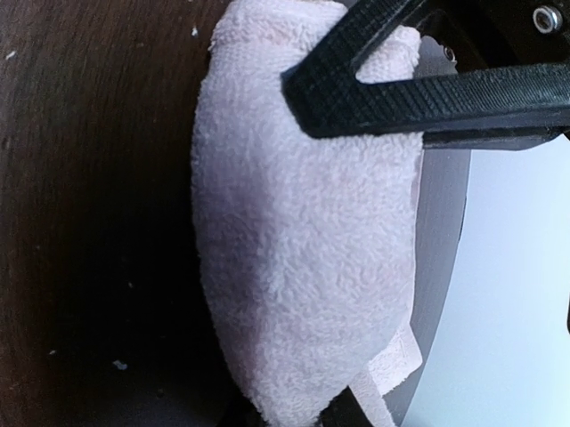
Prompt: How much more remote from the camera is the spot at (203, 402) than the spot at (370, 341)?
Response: 2.8 centimetres

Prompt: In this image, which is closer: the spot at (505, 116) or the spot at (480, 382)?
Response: the spot at (505, 116)

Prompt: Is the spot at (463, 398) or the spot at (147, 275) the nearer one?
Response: the spot at (147, 275)

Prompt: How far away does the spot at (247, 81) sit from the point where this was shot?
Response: 6.1 centimetres

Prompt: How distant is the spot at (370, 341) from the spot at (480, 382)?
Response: 59.0 centimetres

